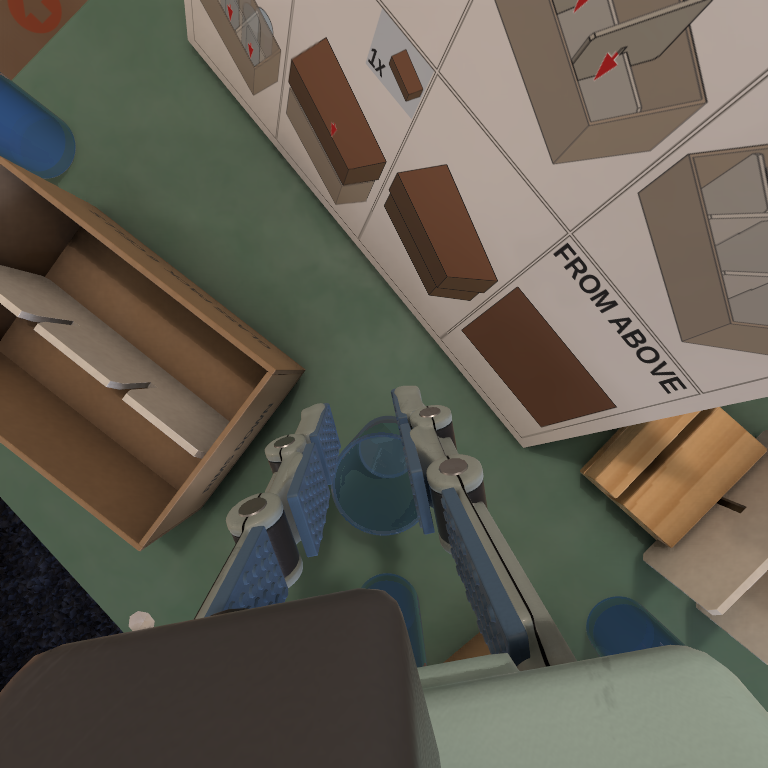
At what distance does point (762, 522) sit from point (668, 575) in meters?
0.068

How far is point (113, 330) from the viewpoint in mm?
323

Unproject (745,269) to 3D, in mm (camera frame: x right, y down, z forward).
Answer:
(139, -44, 151)

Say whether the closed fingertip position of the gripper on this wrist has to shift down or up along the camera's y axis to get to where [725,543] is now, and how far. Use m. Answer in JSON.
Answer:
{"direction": "down", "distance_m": 0.083}

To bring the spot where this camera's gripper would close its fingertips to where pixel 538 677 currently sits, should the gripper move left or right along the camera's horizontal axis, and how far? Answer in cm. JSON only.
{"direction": "right", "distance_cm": 2.5}

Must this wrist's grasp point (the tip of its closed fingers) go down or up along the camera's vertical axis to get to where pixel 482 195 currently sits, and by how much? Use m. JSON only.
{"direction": "up", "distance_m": 0.125}

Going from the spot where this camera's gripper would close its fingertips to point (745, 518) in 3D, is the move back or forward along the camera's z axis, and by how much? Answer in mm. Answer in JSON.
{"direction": "forward", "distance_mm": 93}

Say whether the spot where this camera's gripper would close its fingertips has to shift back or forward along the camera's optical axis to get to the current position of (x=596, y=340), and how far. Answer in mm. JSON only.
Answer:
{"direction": "forward", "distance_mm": 42}

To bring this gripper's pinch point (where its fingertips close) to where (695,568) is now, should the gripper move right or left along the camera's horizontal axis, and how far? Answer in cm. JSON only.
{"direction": "right", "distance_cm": 22.0}

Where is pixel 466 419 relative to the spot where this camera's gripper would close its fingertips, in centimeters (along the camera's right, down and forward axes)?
(7.6, 0.5, 14.9)

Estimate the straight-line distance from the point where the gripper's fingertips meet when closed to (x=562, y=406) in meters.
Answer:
0.153

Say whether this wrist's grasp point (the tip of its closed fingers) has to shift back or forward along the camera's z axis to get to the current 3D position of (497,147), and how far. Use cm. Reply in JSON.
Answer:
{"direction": "forward", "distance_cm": 1.9}

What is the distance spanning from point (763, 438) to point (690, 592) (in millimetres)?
134

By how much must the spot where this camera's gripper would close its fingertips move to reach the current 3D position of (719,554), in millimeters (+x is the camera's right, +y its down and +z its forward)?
(231, 90, 90)

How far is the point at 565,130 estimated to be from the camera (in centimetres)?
16.6

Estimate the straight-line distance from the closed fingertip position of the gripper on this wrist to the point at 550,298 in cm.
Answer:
13.2

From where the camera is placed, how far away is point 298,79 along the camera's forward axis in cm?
25.4

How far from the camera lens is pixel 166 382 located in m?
0.306

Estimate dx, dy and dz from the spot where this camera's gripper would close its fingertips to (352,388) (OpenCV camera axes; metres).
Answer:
(-0.018, -0.020, 0.152)

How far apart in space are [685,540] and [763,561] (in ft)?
0.174
